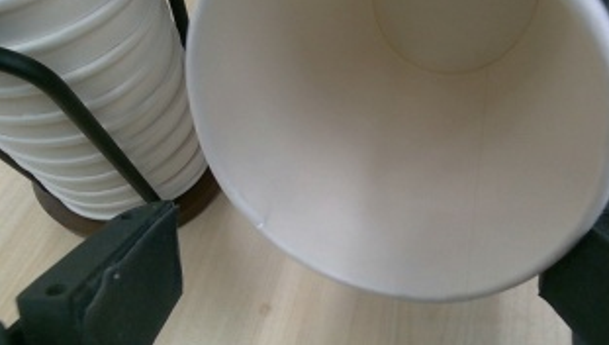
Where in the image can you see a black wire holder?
[30, 79]

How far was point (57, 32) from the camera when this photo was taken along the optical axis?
127 millimetres

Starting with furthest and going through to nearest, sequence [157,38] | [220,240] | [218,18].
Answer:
1. [220,240]
2. [157,38]
3. [218,18]

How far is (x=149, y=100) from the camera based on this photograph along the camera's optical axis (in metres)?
0.171

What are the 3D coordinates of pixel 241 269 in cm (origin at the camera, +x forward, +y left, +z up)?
(22.0, 3.2, -5.0)

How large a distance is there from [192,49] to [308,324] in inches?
6.45

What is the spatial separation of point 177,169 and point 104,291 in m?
0.151

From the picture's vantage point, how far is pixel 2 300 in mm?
208

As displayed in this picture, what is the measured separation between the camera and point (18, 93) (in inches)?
5.31

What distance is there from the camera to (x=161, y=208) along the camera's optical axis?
8.6 centimetres

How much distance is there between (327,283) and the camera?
21.7 centimetres

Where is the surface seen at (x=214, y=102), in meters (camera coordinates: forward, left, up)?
(0.085, 0.018, 0.014)

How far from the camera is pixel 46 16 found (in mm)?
122

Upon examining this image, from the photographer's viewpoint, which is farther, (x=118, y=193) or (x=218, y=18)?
(x=118, y=193)

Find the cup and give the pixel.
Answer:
(414, 112)

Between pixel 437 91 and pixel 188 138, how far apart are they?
5.04 inches

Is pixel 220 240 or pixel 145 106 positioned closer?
pixel 145 106

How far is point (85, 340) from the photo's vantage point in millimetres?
62

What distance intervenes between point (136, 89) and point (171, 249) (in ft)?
0.307
